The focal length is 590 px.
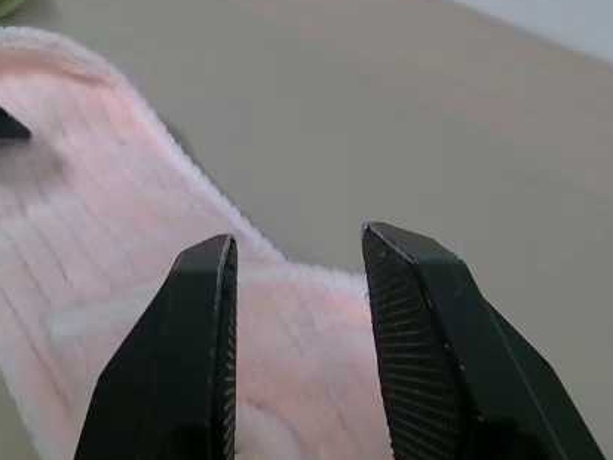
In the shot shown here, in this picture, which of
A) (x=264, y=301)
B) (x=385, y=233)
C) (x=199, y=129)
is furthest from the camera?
(x=199, y=129)

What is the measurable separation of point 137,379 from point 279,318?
0.462 ft

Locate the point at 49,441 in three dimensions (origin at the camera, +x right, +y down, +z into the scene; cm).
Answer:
(-7.8, 6.4, 17.1)

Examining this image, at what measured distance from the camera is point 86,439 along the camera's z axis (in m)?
0.058

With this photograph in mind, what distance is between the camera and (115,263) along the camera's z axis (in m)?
0.220

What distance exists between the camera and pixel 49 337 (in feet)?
0.627

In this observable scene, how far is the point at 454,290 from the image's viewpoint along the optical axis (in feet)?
0.244

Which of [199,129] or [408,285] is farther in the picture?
[199,129]

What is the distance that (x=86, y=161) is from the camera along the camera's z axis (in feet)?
0.864

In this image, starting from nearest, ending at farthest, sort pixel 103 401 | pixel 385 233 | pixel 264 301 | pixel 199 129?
pixel 103 401
pixel 385 233
pixel 264 301
pixel 199 129

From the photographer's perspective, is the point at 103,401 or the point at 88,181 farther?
the point at 88,181

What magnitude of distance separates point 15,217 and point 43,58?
3.34 inches

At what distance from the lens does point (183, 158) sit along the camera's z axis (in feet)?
0.920

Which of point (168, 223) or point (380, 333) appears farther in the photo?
point (168, 223)

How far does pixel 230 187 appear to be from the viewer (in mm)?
282

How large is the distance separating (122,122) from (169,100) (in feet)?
0.182

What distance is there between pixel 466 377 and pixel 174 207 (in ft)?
0.674

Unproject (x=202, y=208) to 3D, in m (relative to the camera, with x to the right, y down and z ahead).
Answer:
(-0.046, -0.010, 0.257)

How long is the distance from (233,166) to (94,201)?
0.076 metres

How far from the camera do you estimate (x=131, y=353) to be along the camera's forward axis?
6.7 centimetres

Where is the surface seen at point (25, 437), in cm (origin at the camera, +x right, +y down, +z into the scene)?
(-8.6, 6.4, 17.3)

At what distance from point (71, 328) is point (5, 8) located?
0.289m

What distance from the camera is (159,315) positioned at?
7.1cm
